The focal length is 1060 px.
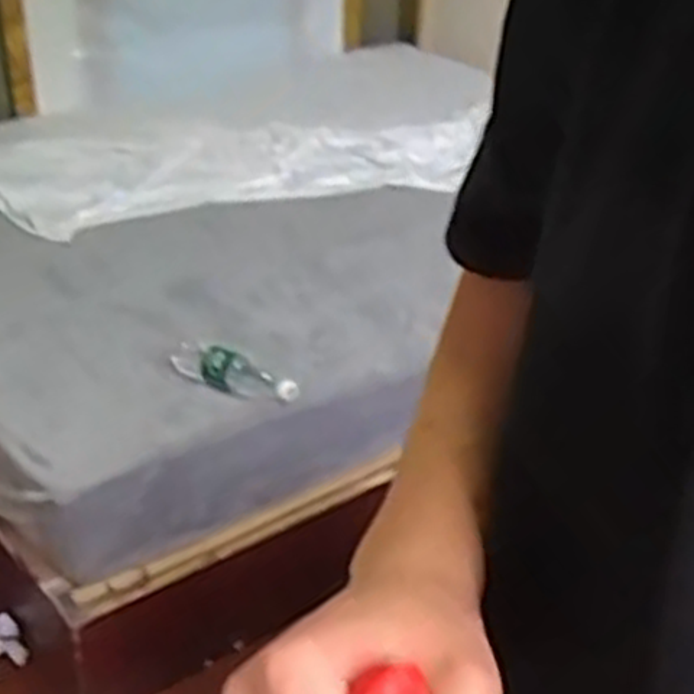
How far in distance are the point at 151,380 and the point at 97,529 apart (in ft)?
1.120

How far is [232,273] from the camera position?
6.696 ft

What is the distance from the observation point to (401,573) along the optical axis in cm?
35.5

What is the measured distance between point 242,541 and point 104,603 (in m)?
0.240

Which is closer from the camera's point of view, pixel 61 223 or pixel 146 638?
pixel 146 638

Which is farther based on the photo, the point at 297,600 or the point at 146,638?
the point at 297,600

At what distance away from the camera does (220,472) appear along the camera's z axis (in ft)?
5.374

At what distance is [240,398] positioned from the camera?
170.2 cm

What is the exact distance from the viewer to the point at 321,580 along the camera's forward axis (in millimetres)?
1822

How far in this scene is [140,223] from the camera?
7.549 feet

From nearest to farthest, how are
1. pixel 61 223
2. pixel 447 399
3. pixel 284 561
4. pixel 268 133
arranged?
pixel 447 399 < pixel 284 561 < pixel 61 223 < pixel 268 133

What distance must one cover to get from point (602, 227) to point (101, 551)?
1337mm

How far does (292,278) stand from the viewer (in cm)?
204.7

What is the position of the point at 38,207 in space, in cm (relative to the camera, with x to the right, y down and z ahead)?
(-65.6, -29.6, 225.9)

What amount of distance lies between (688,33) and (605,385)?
106 millimetres

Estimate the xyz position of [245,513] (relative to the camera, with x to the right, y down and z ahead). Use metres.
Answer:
(-0.164, 0.268, 1.686)

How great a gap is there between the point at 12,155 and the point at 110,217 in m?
0.353

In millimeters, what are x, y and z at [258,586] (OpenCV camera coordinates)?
(-148, 398, 1744)

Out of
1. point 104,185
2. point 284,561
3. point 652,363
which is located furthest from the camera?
point 104,185

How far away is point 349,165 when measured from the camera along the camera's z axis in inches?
102.50

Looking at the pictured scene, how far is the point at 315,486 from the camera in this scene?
1.763m

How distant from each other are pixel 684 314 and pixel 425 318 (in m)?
1.642

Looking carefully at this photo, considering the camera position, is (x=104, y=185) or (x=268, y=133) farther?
(x=268, y=133)
